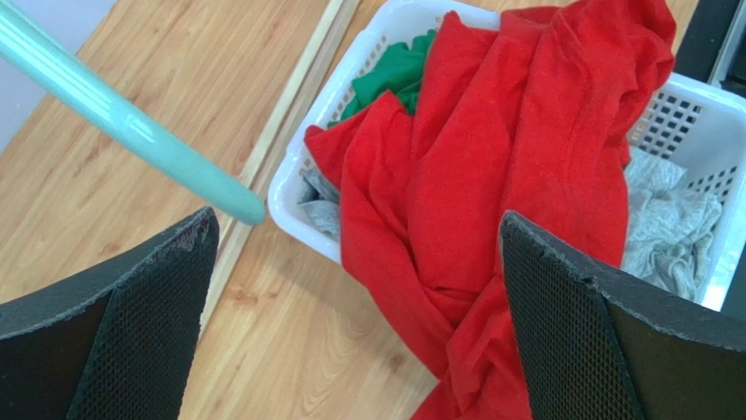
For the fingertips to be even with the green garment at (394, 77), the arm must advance 11.0 inches.
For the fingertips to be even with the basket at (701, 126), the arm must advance 8.8 inches.
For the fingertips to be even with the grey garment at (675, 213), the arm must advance 5.4 inches.
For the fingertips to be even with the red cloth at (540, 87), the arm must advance 8.7 inches.
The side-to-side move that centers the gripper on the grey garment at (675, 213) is 9.1 inches right.
